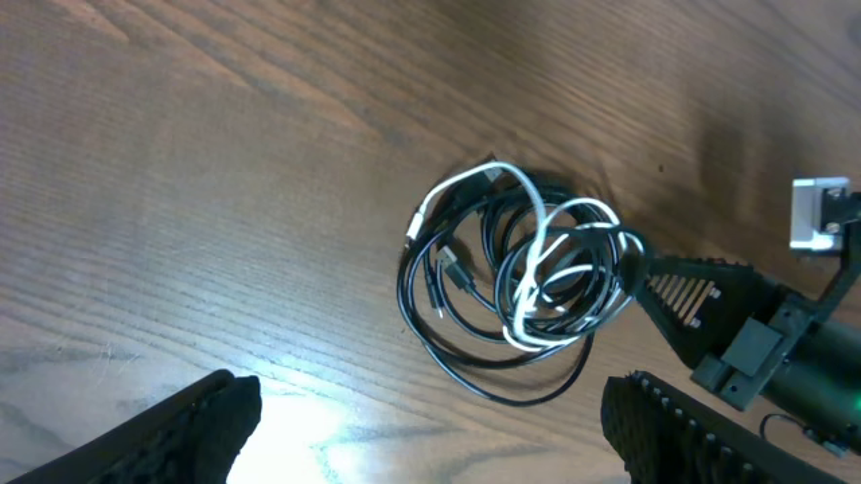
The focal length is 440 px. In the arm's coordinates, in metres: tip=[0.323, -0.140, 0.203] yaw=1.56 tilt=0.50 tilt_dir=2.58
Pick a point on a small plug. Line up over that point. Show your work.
Small plug: pixel (459, 274)
Spot straight below the gripper: (346, 280)
Error right in the image ~ 0.079 m
Error up in the image ~ 0.003 m
Image right, in the arm's axes = (cos(yaw), sin(yaw)) = (cos(1.56), sin(1.56)) = (0.011, 1.000)
Image up, in the arm's axes = (-sin(yaw), cos(yaw)) = (-1.000, 0.011)
Move = error right * image right + error up * image up = 0.079 * (0.011, 1.000) + 0.003 * (-1.000, 0.011) = (-0.002, 0.079) m
New position = tip + move = (0.323, -0.140) + (-0.002, 0.079) = (0.321, -0.061) m
Distance to move = sqrt((-0.002)**2 + 0.079**2) = 0.079 m
Already lined up (within 0.02 m)? 0.079 >= 0.02, so no
